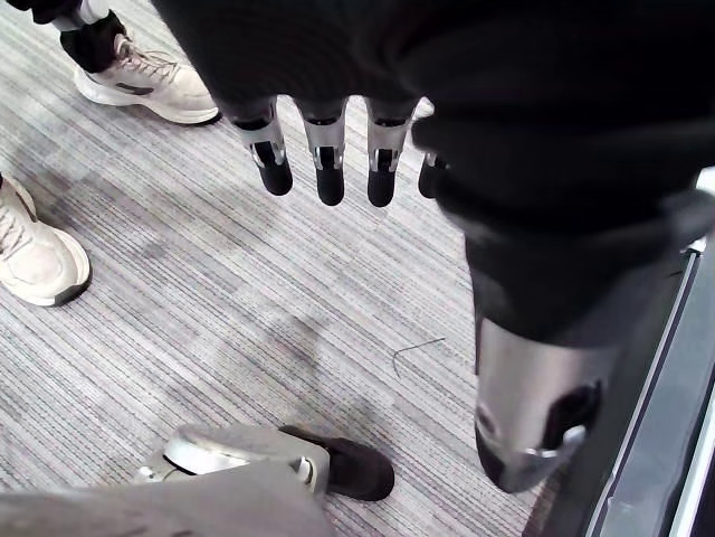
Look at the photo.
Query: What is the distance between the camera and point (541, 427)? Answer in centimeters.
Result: 8.6 centimeters.
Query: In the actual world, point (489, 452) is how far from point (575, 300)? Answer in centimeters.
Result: 5.6 centimeters.
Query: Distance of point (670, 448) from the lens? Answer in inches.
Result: 16.8 inches.
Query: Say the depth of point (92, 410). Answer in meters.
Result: 0.467 meters.
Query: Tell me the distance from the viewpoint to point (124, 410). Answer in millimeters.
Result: 472 millimeters.
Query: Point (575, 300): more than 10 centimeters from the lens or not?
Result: No.
